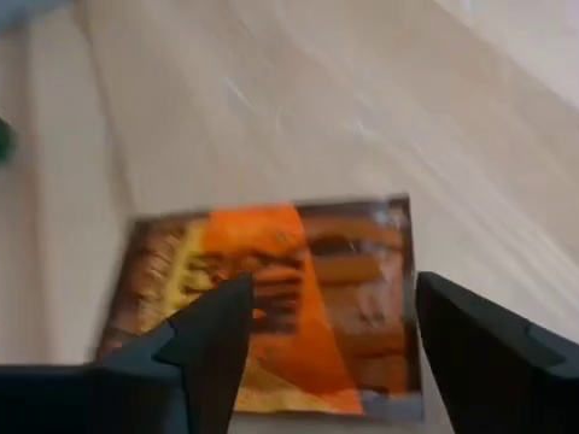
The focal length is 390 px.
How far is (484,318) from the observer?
0.07 meters

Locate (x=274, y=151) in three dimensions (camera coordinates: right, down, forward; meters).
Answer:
(-0.007, -0.031, 0.184)

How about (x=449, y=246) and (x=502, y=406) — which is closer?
(x=502, y=406)

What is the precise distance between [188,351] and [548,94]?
17.7cm

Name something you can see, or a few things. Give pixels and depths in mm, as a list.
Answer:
- packet (270,300): 129 mm

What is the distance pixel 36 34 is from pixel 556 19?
1.142ft

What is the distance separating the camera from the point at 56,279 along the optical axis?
7.03 inches

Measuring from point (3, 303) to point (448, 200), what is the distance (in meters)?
0.20

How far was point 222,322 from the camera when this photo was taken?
7.7 cm

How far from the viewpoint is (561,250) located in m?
0.13

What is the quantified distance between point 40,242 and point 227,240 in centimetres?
10.7

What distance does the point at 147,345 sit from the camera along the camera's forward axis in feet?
0.21

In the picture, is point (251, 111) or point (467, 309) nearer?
point (467, 309)

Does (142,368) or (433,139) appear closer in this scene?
(142,368)

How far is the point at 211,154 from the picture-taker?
0.634 ft

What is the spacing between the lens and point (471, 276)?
0.438 feet

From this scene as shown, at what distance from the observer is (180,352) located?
63 millimetres

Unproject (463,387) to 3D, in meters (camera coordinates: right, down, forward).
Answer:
(0.036, 0.035, 0.079)
